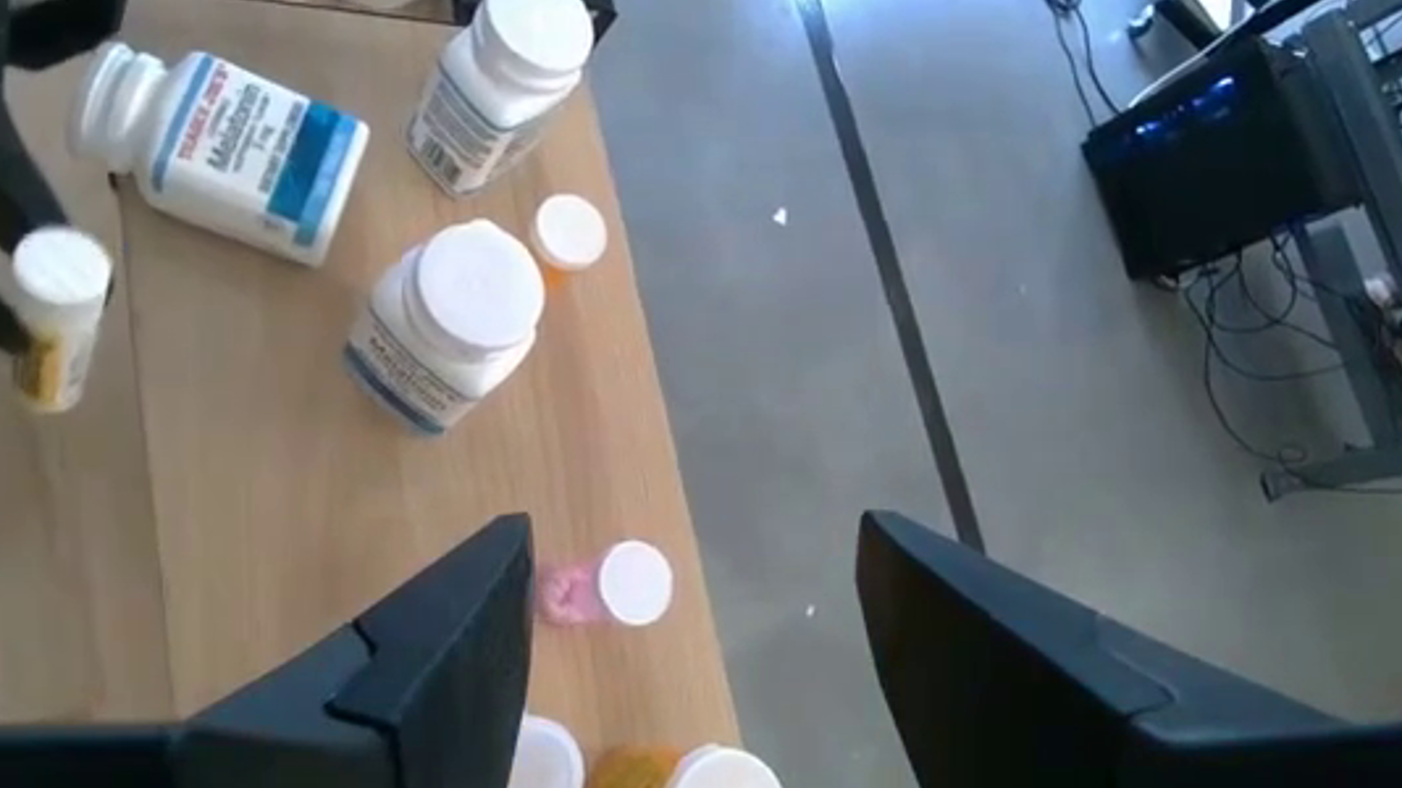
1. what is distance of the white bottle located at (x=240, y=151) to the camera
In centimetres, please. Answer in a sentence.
Seen from the camera, the white bottle located at (x=240, y=151) lies at a depth of 27.1 centimetres.
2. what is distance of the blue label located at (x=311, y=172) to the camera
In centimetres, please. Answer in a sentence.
Seen from the camera, the blue label located at (x=311, y=172) lies at a depth of 27.6 centimetres.
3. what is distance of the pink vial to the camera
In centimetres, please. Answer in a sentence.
Seen from the camera, the pink vial lies at a depth of 26.8 centimetres.
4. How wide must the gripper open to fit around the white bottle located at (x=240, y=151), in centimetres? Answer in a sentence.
The white bottle located at (x=240, y=151) is approximately 5.4 centimetres in width.
